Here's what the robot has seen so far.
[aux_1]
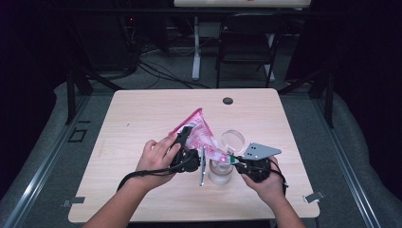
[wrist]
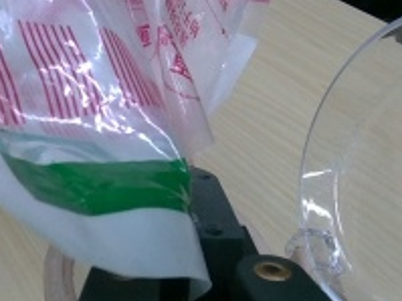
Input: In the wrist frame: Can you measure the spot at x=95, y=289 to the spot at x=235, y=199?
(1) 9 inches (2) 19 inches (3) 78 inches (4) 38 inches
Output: 1
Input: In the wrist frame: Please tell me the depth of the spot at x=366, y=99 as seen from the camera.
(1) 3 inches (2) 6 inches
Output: 2
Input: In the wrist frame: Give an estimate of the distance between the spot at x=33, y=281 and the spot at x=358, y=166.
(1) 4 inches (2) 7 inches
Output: 2
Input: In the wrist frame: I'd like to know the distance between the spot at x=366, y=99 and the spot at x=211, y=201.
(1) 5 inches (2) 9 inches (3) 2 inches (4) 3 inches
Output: 4
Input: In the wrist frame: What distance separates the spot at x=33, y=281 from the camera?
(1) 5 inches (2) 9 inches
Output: 2
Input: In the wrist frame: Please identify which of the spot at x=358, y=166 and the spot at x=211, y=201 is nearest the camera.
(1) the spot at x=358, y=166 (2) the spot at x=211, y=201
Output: 2
